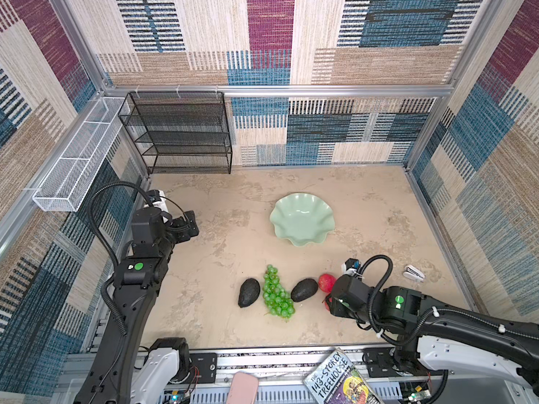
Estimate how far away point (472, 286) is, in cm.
91.2
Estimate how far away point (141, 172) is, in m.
1.237
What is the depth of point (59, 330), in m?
0.753
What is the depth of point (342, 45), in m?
0.870
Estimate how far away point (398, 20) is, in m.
0.816
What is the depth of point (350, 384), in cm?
70.1
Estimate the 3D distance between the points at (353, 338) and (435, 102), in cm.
88.2
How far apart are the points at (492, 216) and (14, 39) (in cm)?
132.6
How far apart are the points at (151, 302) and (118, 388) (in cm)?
13.7
